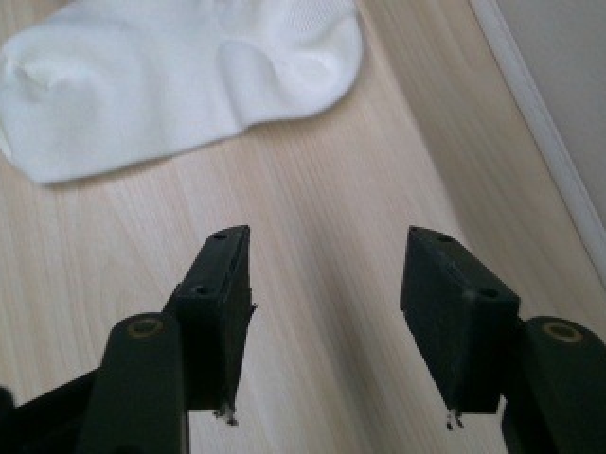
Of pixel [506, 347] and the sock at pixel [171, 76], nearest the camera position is pixel [506, 347].
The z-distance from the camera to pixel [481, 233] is 0.154 metres.
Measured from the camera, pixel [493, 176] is 0.157 metres away.
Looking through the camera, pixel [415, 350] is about 0.149 metres away.
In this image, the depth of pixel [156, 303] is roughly 0.156 metres.
